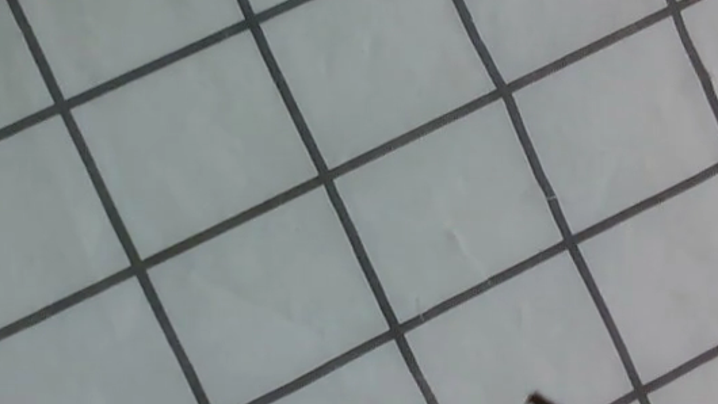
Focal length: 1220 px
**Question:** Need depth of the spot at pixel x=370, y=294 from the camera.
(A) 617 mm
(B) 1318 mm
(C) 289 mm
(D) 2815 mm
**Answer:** (C) 289 mm

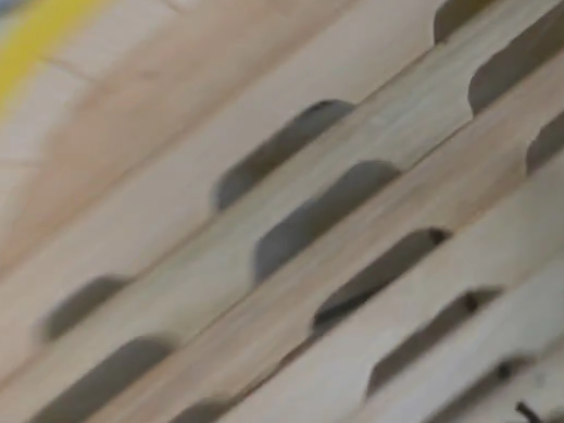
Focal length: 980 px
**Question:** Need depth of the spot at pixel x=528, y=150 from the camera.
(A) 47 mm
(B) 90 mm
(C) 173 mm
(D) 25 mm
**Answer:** (C) 173 mm

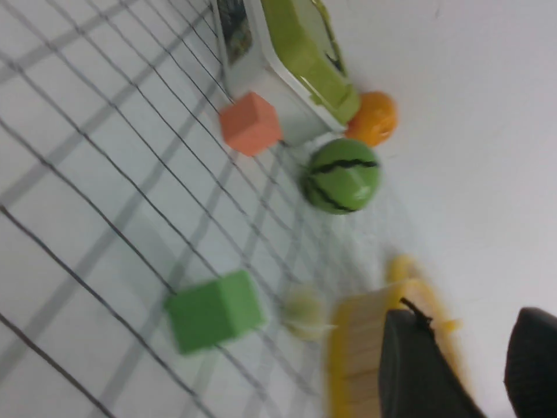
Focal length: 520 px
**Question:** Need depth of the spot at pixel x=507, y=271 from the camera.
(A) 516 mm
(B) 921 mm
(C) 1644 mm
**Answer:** (B) 921 mm

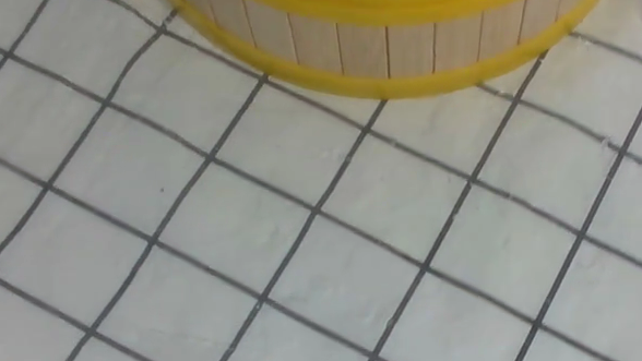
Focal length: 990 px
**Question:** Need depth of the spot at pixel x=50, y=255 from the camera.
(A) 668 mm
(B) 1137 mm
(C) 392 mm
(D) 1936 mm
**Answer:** (C) 392 mm

